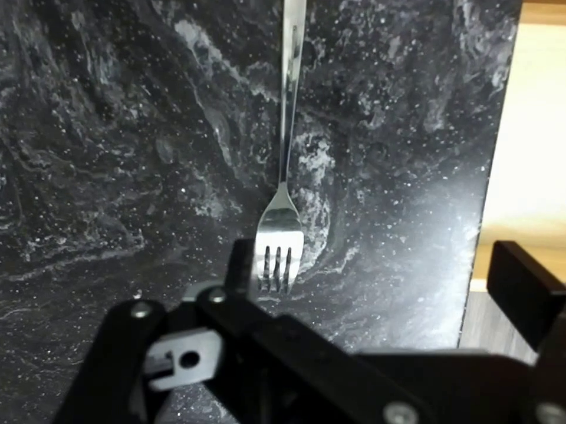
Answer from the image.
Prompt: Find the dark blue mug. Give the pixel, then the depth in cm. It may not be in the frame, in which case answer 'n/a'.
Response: n/a

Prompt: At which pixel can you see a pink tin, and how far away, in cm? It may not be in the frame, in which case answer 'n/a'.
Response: n/a

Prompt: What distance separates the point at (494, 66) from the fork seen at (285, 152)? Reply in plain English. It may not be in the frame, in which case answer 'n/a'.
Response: The distance separating the point at (494, 66) and the fork seen at (285, 152) is roughly 12.2 centimeters.

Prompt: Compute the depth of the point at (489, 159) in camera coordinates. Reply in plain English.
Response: From the lens, the point at (489, 159) is about 24.4 centimeters away.

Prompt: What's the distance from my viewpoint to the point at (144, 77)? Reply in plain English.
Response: From the viewpoint of this photo, the point at (144, 77) is 24.0 centimeters away.

